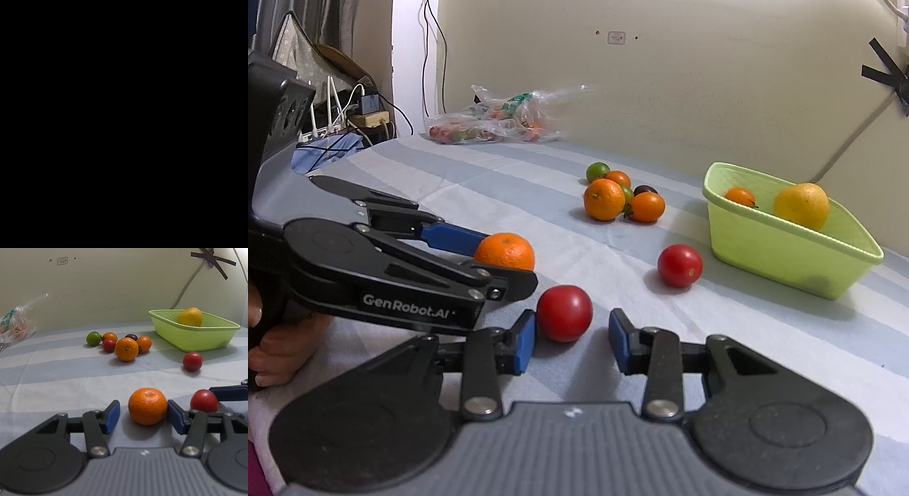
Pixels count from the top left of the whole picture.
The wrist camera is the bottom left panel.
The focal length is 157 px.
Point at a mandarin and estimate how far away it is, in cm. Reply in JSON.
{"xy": [147, 405], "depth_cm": 13.5}
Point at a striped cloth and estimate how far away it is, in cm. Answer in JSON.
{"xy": [46, 375], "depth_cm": 21.1}
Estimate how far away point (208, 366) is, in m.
0.246
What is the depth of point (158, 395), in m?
0.143
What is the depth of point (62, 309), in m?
0.406
